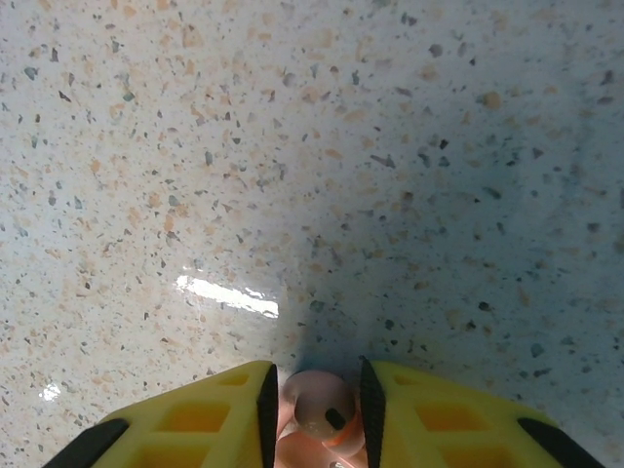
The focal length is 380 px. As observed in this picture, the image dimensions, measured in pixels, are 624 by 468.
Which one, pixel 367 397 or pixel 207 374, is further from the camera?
pixel 207 374

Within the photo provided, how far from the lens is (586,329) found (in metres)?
0.076

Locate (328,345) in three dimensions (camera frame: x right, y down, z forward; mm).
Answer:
(4, 27, 96)

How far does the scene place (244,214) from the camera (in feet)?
0.305

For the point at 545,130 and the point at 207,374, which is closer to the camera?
the point at 545,130

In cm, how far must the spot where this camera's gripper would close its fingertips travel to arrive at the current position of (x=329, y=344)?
0.9

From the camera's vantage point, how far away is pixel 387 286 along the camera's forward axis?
87 mm

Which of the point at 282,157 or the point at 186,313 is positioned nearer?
the point at 282,157

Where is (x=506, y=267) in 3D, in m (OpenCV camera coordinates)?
(0.040, 0.006, 0.078)

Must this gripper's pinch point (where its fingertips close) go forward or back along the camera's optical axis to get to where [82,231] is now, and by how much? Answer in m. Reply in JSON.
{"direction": "forward", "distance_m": 0.018}

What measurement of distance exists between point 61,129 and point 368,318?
9.6 cm

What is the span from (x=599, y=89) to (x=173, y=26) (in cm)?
8.7

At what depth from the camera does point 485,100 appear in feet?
0.234

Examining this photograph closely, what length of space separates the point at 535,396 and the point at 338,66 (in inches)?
3.25

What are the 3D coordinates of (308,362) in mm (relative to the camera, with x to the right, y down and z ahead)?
(-1, 32, 99)

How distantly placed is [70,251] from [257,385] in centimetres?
7.7

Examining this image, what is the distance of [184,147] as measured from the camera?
0.093 metres

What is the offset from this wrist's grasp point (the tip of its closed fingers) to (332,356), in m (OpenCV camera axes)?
(0.004, -0.005, 0.003)

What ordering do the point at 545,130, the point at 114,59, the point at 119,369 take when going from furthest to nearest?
1. the point at 119,369
2. the point at 114,59
3. the point at 545,130

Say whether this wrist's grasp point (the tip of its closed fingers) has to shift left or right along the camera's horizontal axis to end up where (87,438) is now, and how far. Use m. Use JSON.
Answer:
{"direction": "left", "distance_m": 0.036}

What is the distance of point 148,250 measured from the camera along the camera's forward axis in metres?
0.105

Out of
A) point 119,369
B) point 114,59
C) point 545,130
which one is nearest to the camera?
point 545,130

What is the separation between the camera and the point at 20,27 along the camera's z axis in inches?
3.87

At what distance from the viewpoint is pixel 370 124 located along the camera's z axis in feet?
0.258

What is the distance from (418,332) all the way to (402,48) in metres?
0.061

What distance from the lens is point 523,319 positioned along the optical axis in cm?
8.0
